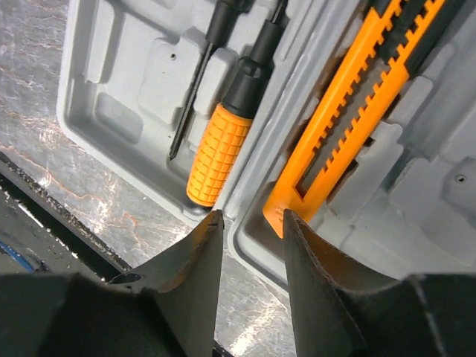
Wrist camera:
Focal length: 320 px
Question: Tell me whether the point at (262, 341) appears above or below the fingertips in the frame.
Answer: Below.

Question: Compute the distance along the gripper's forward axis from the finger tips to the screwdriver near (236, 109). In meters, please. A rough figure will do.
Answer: 0.03 m.

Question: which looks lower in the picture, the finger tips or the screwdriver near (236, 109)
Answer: The finger tips.

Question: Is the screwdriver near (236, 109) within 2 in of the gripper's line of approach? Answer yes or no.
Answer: Yes.

